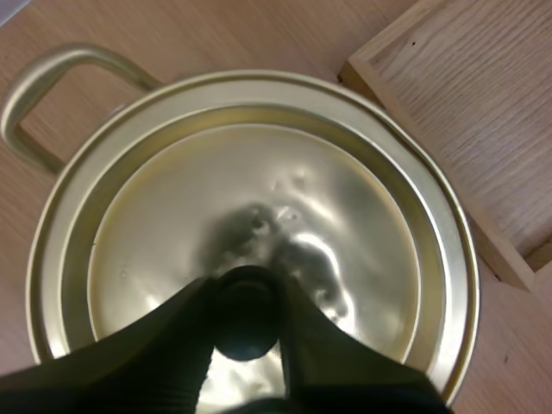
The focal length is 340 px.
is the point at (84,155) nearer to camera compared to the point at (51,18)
Yep
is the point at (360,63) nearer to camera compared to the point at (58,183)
Nope
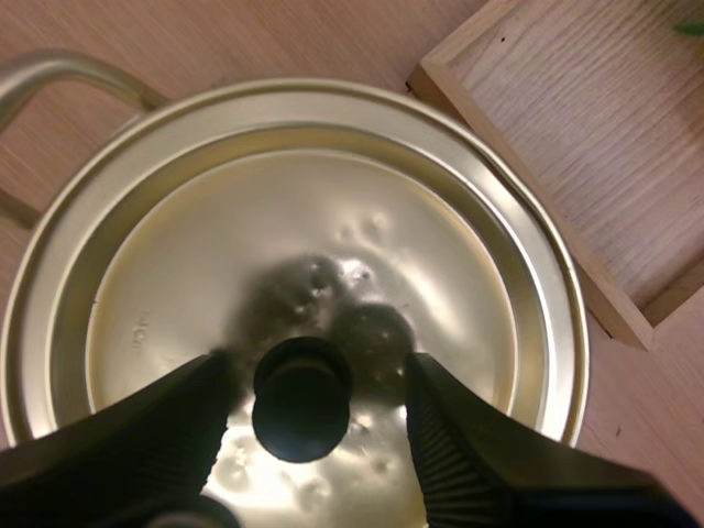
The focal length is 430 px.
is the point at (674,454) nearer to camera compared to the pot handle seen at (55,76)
Nope
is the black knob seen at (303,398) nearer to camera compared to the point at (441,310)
Yep
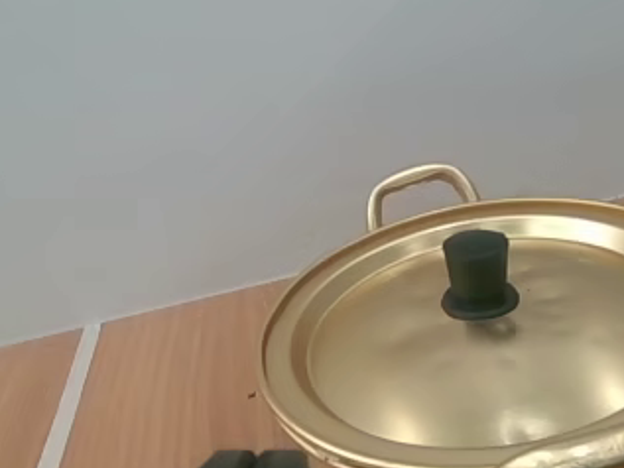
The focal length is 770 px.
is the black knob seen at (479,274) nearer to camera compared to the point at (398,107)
Yep
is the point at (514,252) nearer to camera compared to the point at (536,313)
Nope
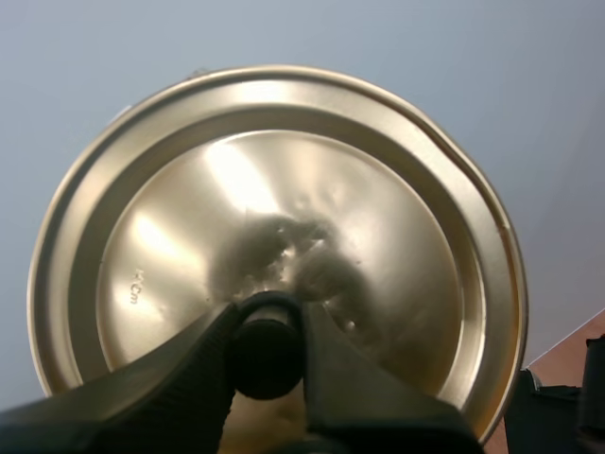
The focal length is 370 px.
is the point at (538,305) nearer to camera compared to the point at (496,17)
Nope
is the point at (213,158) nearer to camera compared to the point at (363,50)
Yep
